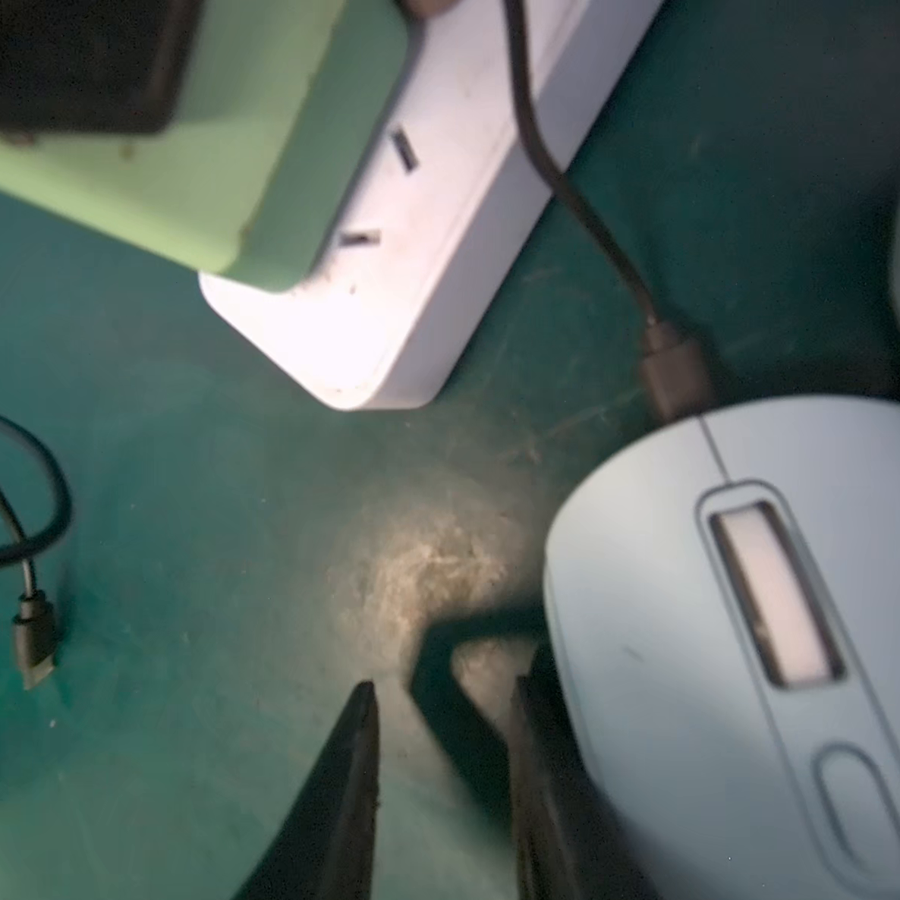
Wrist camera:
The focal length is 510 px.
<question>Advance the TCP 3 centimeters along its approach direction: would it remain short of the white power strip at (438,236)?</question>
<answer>No</answer>
